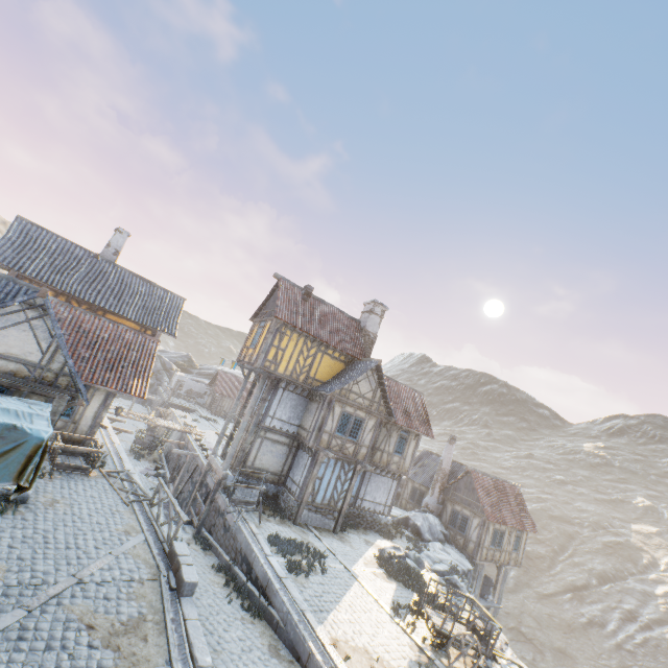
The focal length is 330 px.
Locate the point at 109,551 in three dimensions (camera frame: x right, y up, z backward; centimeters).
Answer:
(-669, -647, -994)

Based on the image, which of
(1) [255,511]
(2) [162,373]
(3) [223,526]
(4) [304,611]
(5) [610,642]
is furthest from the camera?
(2) [162,373]

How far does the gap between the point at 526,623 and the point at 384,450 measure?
32.2 meters

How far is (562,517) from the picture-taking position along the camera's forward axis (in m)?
56.4

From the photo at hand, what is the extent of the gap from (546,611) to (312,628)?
4390 cm

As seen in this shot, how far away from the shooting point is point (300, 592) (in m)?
11.7

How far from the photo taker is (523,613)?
122ft

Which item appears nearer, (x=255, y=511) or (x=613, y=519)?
(x=255, y=511)

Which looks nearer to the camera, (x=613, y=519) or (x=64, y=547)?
(x=64, y=547)

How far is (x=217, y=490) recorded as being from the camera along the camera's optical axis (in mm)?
18391

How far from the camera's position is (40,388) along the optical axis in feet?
35.9

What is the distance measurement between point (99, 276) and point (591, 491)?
3572 inches

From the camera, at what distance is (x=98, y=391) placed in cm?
1616

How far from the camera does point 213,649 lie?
8930mm

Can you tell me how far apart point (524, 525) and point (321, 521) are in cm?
1915

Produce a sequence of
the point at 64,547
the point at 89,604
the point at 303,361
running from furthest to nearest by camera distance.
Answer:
the point at 303,361 > the point at 64,547 > the point at 89,604

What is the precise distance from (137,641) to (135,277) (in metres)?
21.3

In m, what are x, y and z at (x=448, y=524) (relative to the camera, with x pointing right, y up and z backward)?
(9.33, -15.55, -27.27)

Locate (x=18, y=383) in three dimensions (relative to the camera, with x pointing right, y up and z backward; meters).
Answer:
(-10.02, -1.57, -10.60)

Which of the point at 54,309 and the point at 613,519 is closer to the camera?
the point at 54,309

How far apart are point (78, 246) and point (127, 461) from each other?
45.4 ft

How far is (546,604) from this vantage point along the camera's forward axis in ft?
127

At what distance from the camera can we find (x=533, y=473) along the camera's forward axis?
74.9 metres
